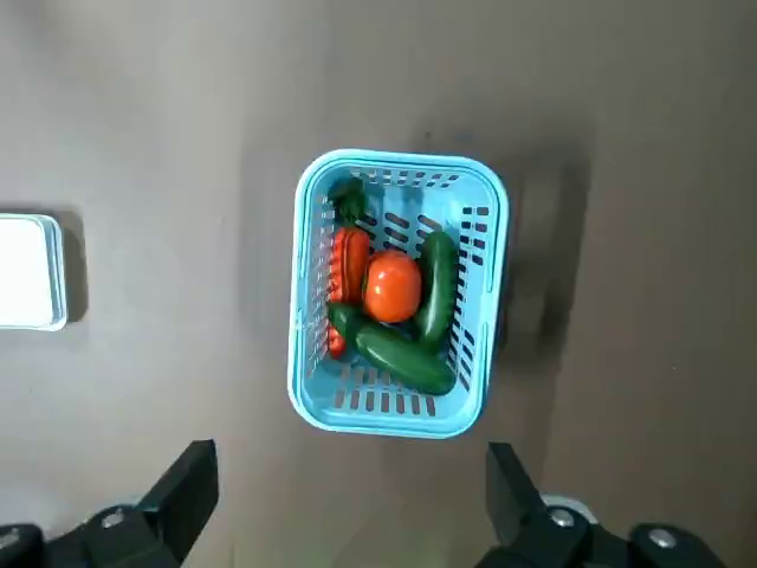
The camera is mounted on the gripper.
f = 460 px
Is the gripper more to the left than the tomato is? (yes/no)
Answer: yes
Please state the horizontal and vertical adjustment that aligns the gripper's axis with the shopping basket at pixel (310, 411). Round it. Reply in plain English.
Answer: Aligning the claw with the shopping basket at pixel (310, 411) in the tool frame takes 6 cm to the left and 11 cm down.
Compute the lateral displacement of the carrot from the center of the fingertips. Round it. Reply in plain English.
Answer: Measured left/right from the fingertips, the carrot sits 3 cm to the left.
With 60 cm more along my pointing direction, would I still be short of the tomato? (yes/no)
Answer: no
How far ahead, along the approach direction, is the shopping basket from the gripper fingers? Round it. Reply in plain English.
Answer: Counting only the direction the gripper points, the shopping basket is ahead of the jaw tips by 30 cm.
